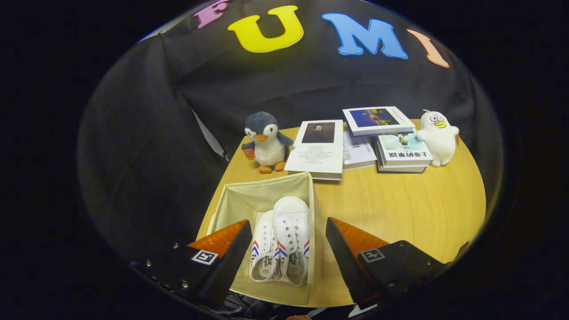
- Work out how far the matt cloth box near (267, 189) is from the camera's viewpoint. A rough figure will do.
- 0.30 metres.
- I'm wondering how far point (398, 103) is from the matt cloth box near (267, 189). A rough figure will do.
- 0.77 metres.
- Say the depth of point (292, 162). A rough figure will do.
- 0.44 metres.
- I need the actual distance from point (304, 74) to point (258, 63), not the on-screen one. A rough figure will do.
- 0.22 metres.
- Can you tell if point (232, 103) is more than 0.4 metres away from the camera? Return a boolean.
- True
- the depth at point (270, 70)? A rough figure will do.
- 0.54 metres.
